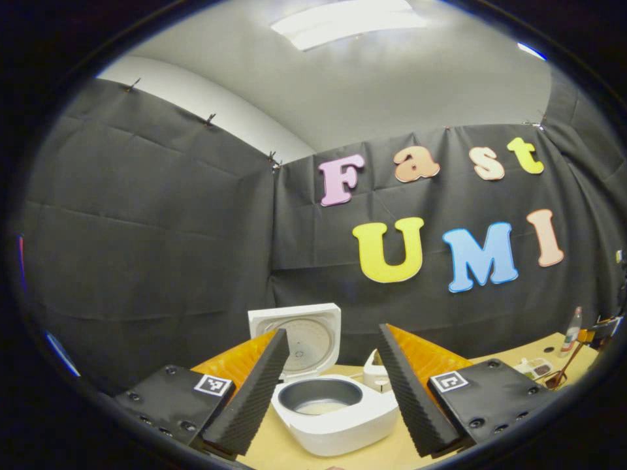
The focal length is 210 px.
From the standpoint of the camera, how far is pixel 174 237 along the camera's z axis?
0.762 m

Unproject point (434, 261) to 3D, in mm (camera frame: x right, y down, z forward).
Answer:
(530, 133, 803)

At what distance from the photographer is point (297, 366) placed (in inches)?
19.62

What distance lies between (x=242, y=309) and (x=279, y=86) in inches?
101.00

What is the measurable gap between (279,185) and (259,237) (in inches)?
18.90

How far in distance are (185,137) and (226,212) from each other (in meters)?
0.547

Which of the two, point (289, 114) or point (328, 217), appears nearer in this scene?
point (328, 217)

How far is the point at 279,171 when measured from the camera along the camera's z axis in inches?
59.62

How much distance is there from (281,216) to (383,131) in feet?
7.167

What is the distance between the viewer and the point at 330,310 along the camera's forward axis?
0.526 meters

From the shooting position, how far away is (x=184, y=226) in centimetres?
82.1

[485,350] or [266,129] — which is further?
[266,129]

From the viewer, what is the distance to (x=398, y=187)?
990 millimetres

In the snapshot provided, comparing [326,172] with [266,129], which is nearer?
[326,172]

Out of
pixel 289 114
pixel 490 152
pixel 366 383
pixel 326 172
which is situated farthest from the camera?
pixel 289 114

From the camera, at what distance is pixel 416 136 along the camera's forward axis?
100.3 centimetres

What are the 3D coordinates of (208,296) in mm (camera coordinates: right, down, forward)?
(-497, 319, 848)

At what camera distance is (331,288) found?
101.6 centimetres

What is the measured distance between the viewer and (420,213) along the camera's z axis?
89.4 cm

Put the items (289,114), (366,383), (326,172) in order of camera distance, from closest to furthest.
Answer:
(366,383)
(326,172)
(289,114)

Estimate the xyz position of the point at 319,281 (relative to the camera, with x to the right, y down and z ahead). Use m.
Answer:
(0.030, 0.276, 1.061)

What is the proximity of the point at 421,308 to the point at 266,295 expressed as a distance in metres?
0.856

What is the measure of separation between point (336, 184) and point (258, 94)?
1972mm
